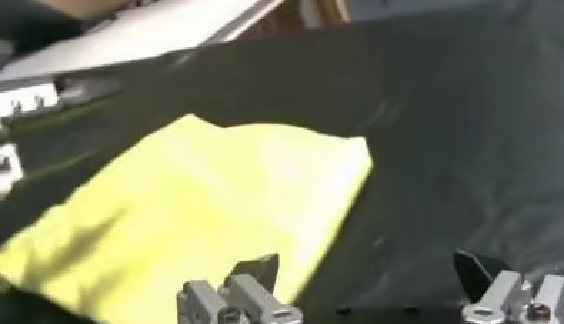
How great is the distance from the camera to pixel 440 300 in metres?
0.251

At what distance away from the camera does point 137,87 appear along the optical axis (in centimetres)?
87.3

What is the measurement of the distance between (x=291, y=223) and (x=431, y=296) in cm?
11.1

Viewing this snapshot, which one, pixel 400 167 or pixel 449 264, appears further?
pixel 400 167

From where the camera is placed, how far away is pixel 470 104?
37.3cm

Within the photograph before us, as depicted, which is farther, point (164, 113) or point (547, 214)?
point (164, 113)

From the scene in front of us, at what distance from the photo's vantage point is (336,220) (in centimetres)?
32.8

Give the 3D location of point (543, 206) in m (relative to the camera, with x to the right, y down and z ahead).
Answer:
(0.155, 0.027, 0.262)

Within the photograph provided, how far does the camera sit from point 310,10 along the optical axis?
138.5cm

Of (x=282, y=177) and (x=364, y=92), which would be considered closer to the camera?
(x=282, y=177)

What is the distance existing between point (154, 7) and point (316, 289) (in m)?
1.569

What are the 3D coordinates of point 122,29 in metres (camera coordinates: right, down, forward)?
(-0.507, -0.428, 1.581)

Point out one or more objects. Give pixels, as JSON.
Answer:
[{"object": "whole folded shirt", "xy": [200, 203]}]

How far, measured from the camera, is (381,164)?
369 mm

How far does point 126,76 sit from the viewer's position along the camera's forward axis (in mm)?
974

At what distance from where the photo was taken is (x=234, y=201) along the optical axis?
37.3 centimetres

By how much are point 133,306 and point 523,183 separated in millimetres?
266

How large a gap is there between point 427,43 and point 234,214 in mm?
286
